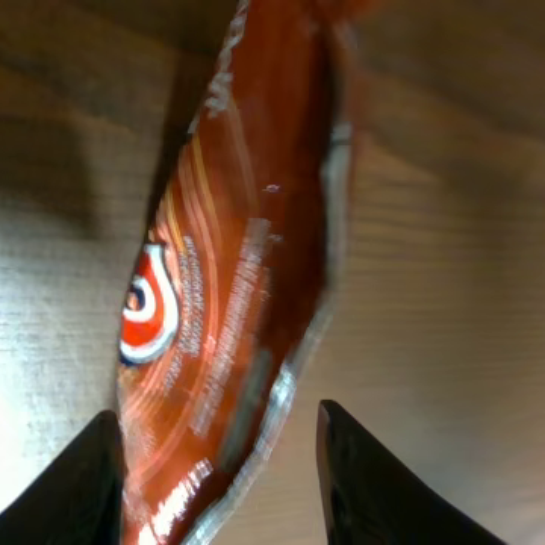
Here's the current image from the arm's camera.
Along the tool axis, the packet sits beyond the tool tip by 0.029 m.
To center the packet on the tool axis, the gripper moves 0.006 m right and 0.023 m up.
